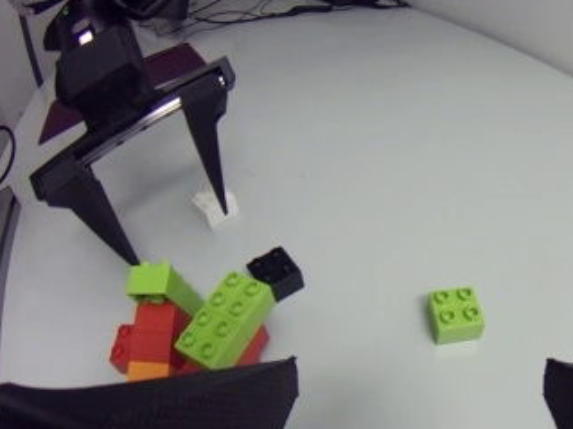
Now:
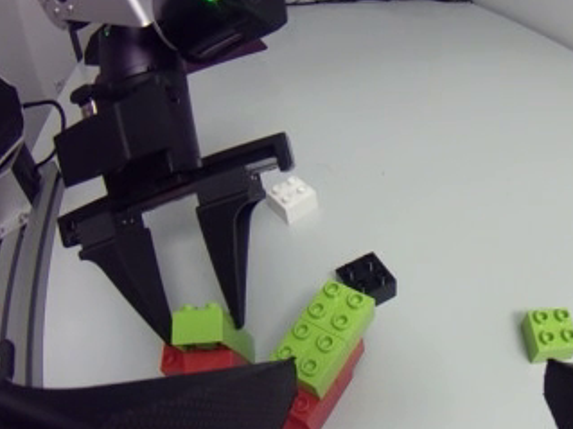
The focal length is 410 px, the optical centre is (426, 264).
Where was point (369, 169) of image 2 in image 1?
[288, 171]
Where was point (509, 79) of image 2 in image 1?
[436, 77]
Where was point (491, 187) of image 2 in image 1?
[406, 179]
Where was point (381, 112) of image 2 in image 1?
[306, 117]
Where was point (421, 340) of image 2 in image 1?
[326, 326]
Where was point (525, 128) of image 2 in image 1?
[447, 121]
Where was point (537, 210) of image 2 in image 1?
[451, 197]
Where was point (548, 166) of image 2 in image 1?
[467, 154]
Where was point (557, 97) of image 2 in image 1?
[485, 90]
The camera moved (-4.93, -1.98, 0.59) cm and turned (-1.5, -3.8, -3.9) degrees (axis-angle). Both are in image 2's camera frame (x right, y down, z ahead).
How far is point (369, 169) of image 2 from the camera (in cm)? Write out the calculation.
Same point in image 1: (288, 171)
Lens distortion: too large to triangulate
Depth by eye ≈ 38.4 cm
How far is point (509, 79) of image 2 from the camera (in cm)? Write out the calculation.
Same point in image 1: (436, 77)
Lens distortion: too large to triangulate
Depth by eye ≈ 54.8 cm
